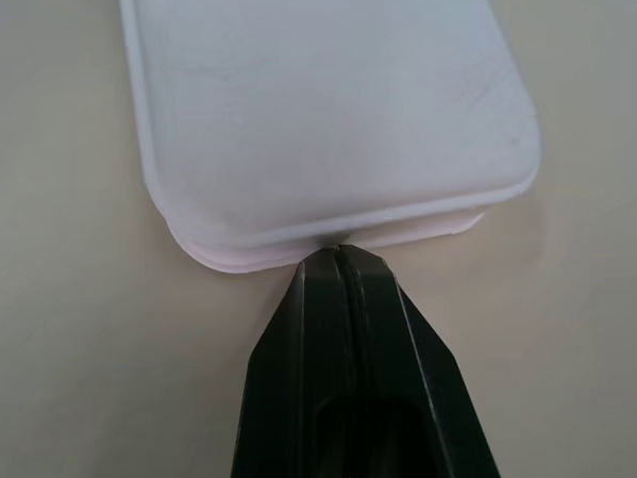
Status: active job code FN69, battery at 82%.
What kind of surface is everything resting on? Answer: It's a plain, smooth, beige or cream surface.
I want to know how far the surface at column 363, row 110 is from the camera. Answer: About 0.093 m
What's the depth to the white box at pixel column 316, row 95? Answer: About 0.093 m
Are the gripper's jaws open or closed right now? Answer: The jaws look closed, with their tips together.
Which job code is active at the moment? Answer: The active job code is FN69.
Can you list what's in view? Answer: A white rounded container, dark gripper jaws, a pale surface.
